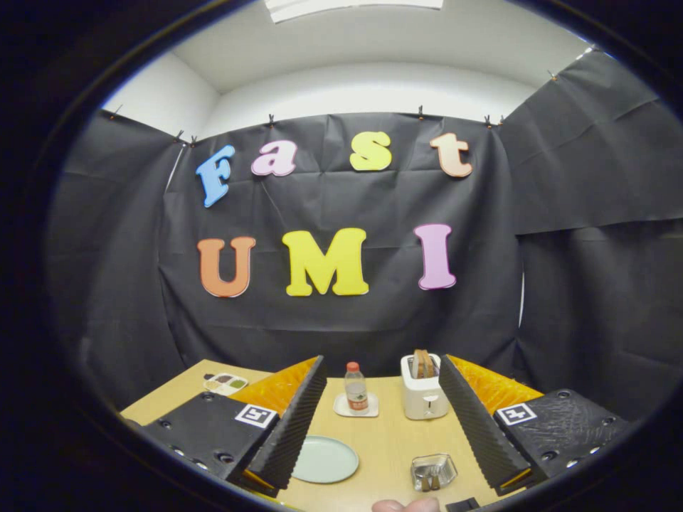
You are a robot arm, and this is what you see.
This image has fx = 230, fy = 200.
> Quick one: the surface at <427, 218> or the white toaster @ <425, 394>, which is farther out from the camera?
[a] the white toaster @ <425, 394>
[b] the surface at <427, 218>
b
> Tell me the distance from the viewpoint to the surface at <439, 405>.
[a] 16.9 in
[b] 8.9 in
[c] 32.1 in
a
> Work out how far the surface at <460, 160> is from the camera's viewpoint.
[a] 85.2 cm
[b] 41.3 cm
a
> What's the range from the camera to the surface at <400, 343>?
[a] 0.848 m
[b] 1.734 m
a
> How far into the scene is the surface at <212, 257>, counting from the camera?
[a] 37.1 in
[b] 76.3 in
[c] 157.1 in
a
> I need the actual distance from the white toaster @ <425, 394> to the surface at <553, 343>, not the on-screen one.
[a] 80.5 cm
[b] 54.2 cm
b
